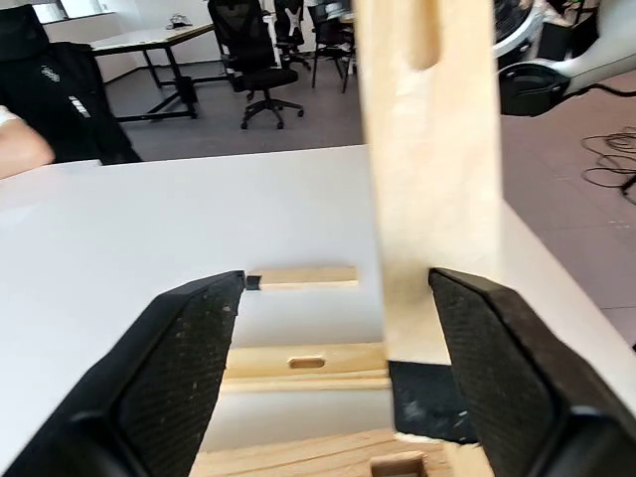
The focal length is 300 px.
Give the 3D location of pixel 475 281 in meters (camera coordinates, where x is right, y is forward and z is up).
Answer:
(0.038, 0.078, -0.006)

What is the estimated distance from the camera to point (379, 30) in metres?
0.089

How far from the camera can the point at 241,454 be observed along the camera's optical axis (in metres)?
0.206

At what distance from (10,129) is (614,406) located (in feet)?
3.162

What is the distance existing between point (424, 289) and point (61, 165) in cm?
85.3

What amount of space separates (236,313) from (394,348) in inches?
2.32

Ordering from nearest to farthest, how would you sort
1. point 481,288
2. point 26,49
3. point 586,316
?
point 481,288
point 586,316
point 26,49

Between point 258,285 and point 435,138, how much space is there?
0.922 feet

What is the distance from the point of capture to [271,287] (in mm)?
341

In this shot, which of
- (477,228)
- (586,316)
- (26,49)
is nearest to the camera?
(477,228)

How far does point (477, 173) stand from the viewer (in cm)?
9.6

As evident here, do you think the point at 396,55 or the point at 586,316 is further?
the point at 586,316

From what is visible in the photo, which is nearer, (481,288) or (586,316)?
(481,288)

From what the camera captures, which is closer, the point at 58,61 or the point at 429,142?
the point at 429,142

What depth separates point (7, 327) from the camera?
0.331 metres

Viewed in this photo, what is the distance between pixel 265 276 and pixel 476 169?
28.4 cm

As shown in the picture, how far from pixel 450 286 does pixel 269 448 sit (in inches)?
7.42

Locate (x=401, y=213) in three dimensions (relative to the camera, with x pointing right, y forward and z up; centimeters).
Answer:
(2.5, 10.0, 1.5)

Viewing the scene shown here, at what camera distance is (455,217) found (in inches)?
3.89

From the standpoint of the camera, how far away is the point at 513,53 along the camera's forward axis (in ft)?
0.871

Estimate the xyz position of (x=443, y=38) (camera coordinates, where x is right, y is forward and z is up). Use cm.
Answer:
(3.4, 8.8, 6.4)

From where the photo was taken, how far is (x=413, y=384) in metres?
0.114

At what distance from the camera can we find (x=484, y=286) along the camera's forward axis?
0.242ft
